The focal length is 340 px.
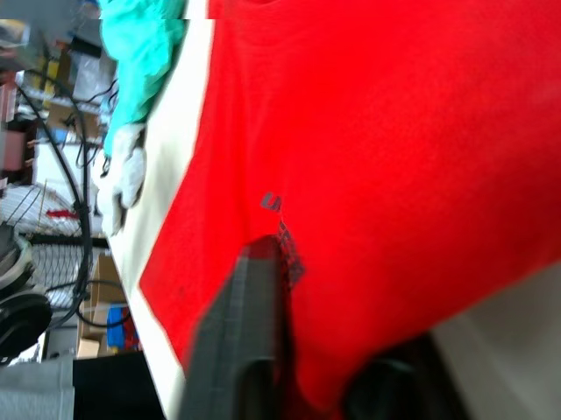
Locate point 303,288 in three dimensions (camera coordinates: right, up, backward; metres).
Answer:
(0.005, -0.015, -0.065)

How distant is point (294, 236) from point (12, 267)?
0.36 meters

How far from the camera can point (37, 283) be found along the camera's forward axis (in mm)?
348

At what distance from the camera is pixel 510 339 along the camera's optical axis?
70mm

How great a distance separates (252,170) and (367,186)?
59 millimetres

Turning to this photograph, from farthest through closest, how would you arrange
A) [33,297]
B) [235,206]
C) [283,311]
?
[33,297] → [235,206] → [283,311]

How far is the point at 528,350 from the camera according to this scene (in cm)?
6.9

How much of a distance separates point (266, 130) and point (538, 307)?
80 mm

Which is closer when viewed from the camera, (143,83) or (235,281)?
(235,281)

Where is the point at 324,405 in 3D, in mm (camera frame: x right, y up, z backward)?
(8, -36, -62)

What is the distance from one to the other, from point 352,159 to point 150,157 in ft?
1.17

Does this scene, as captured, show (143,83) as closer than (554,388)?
No

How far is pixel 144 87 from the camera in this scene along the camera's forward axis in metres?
0.36

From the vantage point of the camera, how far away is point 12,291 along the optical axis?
31.9cm

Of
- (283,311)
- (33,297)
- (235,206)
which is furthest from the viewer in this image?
(33,297)

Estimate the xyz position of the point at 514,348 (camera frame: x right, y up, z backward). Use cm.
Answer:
(5.0, -3.0, -7.0)

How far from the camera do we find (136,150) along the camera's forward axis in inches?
16.09

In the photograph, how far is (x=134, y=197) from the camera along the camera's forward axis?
414 mm

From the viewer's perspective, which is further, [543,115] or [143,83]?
[143,83]

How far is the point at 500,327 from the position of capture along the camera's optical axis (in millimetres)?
69

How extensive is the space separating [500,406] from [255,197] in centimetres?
8.3

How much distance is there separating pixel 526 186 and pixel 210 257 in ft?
0.32

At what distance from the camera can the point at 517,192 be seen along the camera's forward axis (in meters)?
0.06
